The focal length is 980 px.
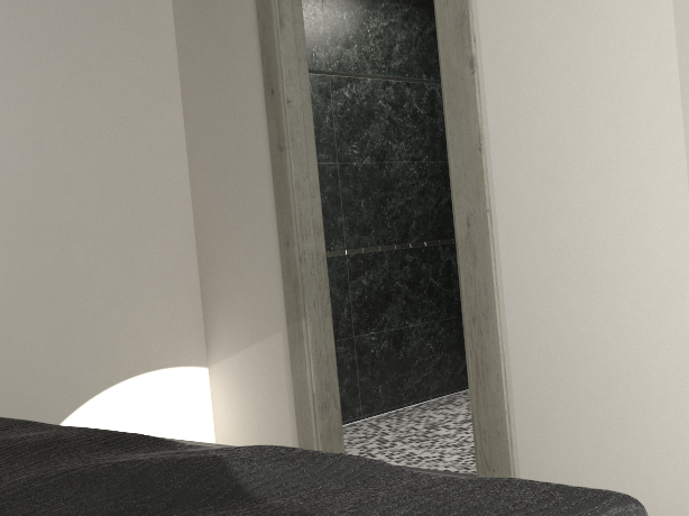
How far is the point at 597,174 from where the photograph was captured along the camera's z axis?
10.1 feet

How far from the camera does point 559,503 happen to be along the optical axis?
1.21 metres

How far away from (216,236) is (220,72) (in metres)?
0.85

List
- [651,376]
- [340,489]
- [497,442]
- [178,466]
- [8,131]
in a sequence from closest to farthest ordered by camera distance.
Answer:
[340,489]
[178,466]
[651,376]
[497,442]
[8,131]

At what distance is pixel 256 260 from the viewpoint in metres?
4.89

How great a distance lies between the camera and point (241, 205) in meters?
4.96

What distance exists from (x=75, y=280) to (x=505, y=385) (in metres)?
2.44

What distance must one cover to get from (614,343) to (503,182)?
68 cm

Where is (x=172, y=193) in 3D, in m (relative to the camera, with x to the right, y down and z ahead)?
(-0.90, -0.34, 5.35)

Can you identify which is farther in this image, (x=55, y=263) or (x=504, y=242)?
(x=55, y=263)

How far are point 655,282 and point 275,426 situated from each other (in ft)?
7.97

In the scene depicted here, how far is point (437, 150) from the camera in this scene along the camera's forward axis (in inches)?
269

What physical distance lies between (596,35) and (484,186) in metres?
0.67

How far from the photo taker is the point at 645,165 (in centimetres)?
296

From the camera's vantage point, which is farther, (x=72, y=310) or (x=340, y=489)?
(x=72, y=310)

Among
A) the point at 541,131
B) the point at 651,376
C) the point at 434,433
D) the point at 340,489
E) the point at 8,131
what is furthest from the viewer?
the point at 434,433

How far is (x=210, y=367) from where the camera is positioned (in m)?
5.43

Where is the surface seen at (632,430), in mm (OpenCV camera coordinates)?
(922, 554, 3069)

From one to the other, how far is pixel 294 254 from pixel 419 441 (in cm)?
147

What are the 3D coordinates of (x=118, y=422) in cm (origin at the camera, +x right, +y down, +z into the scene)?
(-112, 82, 507)

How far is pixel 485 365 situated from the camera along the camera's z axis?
3.50 m

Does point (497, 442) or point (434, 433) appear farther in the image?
point (434, 433)

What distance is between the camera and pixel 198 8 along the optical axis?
5.17m
